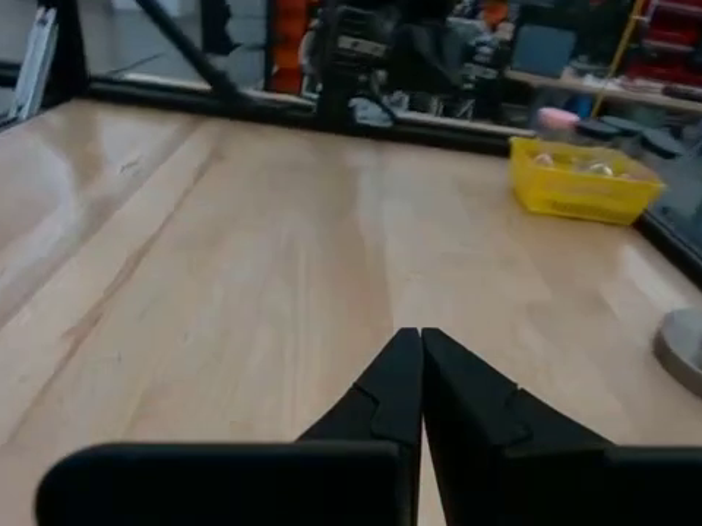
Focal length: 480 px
**How far does point (x=489, y=434) sit from point (x=223, y=104)? (in inches)**
27.1

**how much further is point (x=391, y=149) than point (x=489, y=434) from the cam
(in inches)**
23.8

**Could you estimate how far point (x=569, y=389) is from the camera? (in inches)**
11.7

